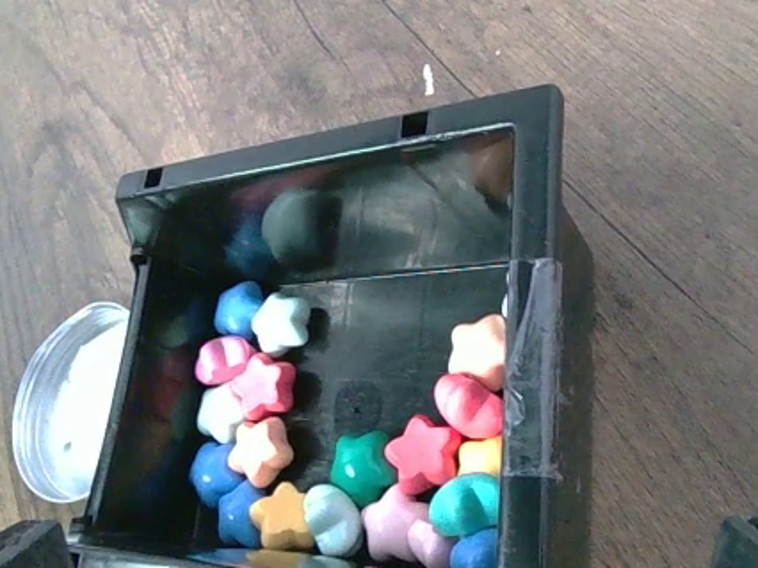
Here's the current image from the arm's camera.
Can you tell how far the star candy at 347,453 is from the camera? The camera is 22.2 centimetres from the star candy at 347,453.
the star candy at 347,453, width Close to 2.1 centimetres.
